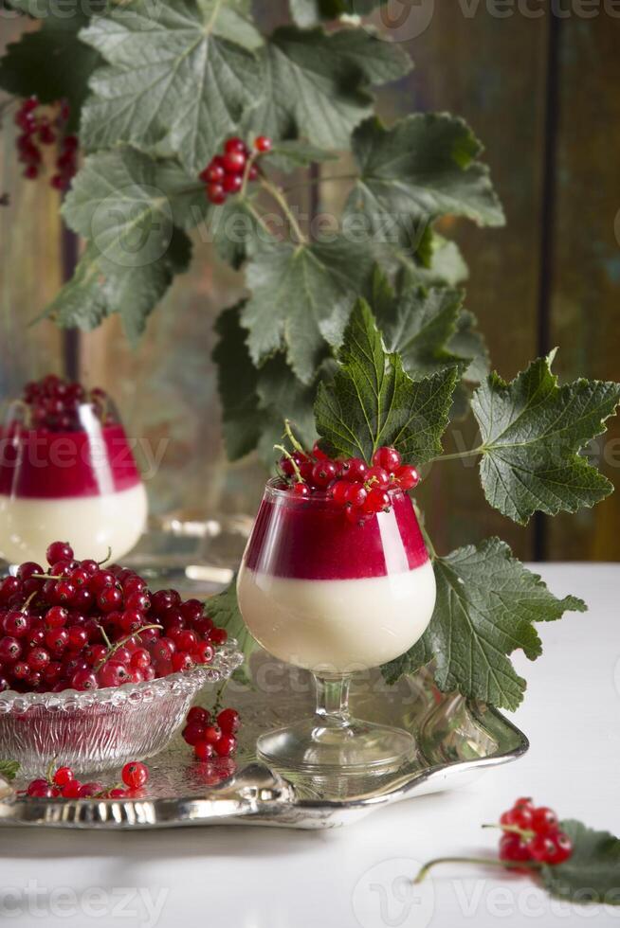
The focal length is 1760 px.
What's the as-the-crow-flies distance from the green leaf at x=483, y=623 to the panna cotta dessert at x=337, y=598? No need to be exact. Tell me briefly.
0.07 metres
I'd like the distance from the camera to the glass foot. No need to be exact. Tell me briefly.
The glass foot sits about 0.64 metres away.
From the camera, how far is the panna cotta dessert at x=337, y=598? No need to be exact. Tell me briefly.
Somewhere near 0.62 metres.
